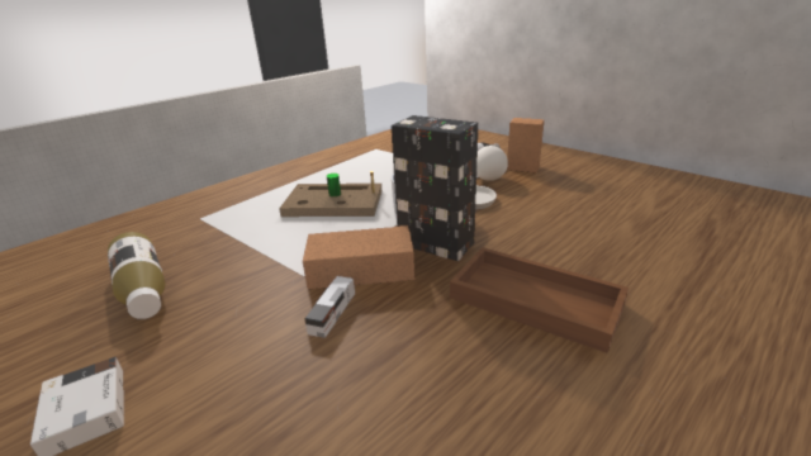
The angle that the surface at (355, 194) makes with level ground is 4 degrees.
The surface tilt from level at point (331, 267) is 90 degrees.
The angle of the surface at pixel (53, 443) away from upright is 0 degrees.
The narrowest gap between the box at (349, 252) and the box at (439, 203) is 0.010 m.
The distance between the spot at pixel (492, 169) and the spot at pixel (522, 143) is 0.093 m.
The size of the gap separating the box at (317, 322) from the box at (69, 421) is 0.165 m.
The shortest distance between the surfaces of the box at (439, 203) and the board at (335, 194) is 0.078 m.
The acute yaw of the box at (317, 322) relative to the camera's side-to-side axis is 72 degrees.
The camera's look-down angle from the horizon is 29 degrees.
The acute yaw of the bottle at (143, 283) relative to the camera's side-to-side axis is 56 degrees.
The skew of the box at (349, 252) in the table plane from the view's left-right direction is 5 degrees.
